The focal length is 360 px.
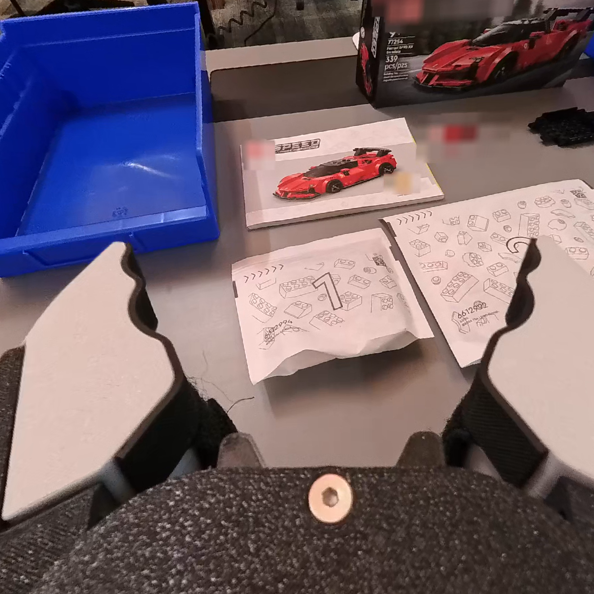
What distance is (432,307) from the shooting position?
27.1 cm

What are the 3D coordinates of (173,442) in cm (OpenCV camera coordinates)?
(-2.3, 2.6, 7.6)

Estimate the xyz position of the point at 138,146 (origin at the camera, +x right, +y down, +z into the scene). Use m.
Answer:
(-0.181, -0.179, 0.417)

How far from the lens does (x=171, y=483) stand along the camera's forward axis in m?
0.059

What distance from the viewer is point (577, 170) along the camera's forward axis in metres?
0.342

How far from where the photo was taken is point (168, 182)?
1.252 feet

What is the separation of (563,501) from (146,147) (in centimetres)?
46.4

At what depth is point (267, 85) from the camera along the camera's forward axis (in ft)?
1.536

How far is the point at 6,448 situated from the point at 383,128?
41.7 cm

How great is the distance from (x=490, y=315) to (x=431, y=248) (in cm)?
7.3

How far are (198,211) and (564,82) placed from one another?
496 mm

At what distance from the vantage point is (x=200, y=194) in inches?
14.50

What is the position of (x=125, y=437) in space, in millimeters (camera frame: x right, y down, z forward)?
(-28, 23, 69)

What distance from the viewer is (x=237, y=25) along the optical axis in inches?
80.58

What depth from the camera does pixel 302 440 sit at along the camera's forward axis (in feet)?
0.826

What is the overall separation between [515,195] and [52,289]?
0.420 metres

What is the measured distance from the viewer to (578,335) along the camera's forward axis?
75 mm

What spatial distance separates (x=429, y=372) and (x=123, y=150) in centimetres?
40.0
